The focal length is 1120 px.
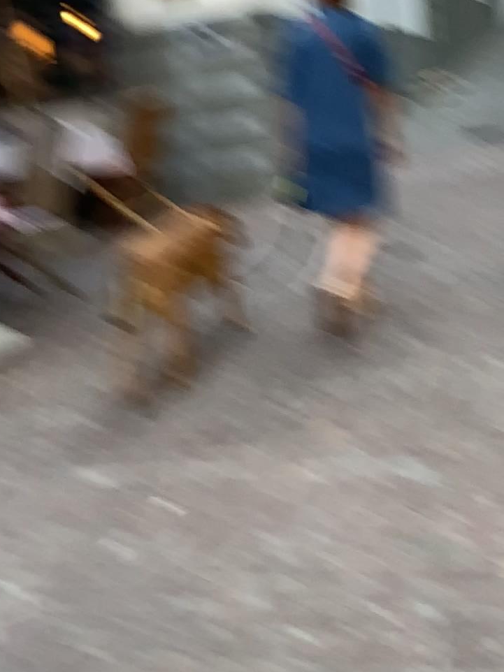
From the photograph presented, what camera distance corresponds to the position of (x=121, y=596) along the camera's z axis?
9.33ft

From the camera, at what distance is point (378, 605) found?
261 centimetres

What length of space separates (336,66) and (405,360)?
129cm

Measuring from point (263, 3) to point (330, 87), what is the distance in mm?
607

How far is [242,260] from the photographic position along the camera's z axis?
16.3 ft

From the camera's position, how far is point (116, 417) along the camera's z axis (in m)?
3.94

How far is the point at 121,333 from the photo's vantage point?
416 centimetres

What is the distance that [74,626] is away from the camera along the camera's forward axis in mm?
2735

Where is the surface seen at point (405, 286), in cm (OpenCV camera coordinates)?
(63, -20, 459)

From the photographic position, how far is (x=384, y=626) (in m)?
2.53

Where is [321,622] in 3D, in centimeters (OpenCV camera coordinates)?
(16, 65, 259)

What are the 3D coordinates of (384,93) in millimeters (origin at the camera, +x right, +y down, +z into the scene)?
(557, -1031, 4659)

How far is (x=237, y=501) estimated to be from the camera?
327cm

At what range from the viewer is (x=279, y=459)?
3512 mm
